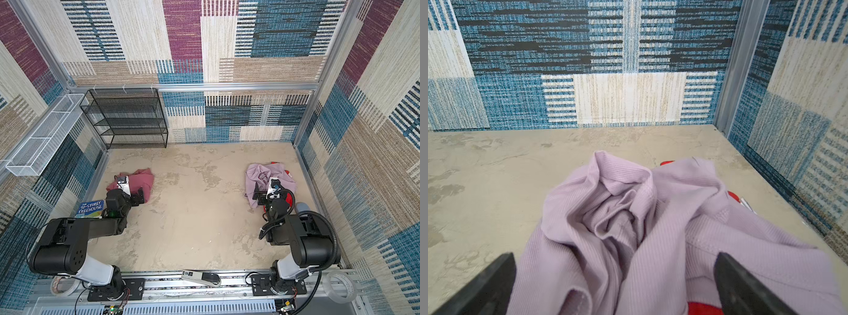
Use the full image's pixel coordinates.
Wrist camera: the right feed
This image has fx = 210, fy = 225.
Tell me the distance from the camera to the lilac cloth at (641, 223).

The lilac cloth at (641, 223) has a depth from the camera of 153 millimeters.

Is the spot at pixel (618, 67) farther from the camera than the spot at pixel (817, 42)?

Yes

The spot at pixel (781, 206) — depth?

Along the camera's viewing axis, the spot at pixel (781, 206) is 318 millimeters out.

I'd like the distance from the camera to the spot at pixel (783, 20).

In camera coordinates, the spot at pixel (783, 20) has a depth of 371 millimeters.

Distance of the spot at pixel (433, 12) from the lens?

Relative to the camera, the spot at pixel (433, 12) sits at a depth of 334 millimeters.

Distance of the spot at pixel (845, 144) from the lens?

In this image, the depth of the spot at pixel (845, 144) is roughly 296 millimeters.

